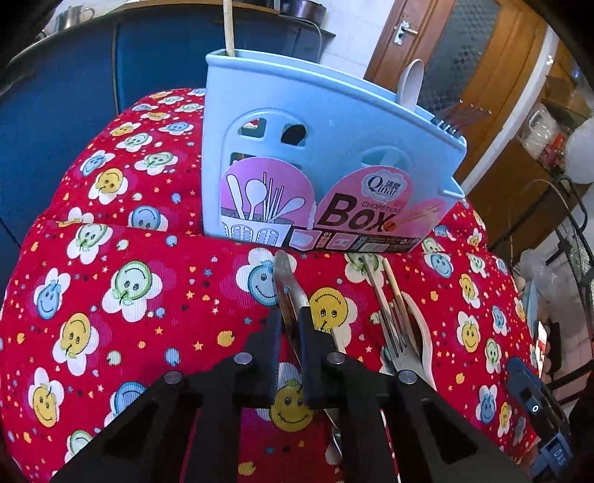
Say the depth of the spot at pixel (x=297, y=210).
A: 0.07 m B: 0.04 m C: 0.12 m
C
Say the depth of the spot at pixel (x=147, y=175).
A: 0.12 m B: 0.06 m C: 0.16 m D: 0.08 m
C
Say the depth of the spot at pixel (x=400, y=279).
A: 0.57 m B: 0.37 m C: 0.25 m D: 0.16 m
D
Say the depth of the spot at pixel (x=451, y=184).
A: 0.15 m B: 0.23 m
A
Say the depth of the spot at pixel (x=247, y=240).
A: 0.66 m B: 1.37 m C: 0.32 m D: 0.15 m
D
